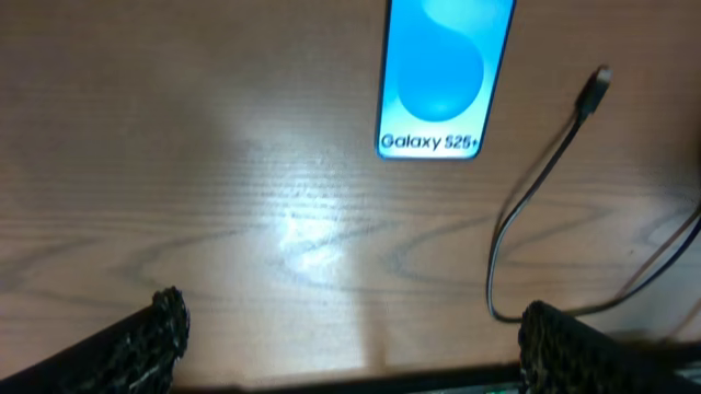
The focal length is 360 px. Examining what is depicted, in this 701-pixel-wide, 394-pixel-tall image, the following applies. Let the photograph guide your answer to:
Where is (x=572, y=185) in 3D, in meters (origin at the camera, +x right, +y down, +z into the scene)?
(0.178, -0.010, 0.286)

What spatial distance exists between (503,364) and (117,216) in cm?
40.6

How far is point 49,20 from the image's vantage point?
0.621ft

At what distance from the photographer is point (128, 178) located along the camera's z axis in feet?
0.780

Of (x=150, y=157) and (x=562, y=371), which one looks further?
(x=150, y=157)

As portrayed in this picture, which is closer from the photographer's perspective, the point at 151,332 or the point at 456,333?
the point at 151,332

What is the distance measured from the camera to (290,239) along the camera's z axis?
0.278m

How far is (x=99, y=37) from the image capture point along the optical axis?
0.643 feet

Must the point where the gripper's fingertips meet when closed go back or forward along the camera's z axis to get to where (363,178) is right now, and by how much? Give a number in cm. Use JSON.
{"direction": "forward", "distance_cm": 16.5}

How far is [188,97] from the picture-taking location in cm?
21.7

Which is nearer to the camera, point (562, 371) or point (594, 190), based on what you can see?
point (562, 371)

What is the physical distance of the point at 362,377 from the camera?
0.375 m

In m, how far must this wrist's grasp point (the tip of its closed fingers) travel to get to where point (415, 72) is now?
0.170

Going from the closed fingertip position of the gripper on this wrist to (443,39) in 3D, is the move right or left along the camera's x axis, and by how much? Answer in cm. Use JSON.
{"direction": "right", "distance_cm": 5.4}

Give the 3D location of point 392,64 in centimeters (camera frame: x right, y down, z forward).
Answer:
(2.4, -8.1, 21.4)

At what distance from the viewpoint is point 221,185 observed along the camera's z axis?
24.9cm

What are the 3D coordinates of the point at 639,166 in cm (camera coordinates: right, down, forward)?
(23.2, -2.5, 28.5)

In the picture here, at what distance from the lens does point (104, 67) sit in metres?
0.203

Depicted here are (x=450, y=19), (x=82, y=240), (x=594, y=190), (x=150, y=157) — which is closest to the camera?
(x=450, y=19)

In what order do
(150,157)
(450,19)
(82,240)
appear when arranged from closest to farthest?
1. (450,19)
2. (150,157)
3. (82,240)

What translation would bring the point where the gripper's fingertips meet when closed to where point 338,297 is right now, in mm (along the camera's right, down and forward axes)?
(-11, 54, 220)

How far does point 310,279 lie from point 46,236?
0.637 ft

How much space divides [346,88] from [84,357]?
0.195 m

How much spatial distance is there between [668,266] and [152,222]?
0.471 metres

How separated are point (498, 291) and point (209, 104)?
295 mm

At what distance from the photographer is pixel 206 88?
216 mm

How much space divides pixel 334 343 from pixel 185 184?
0.204m
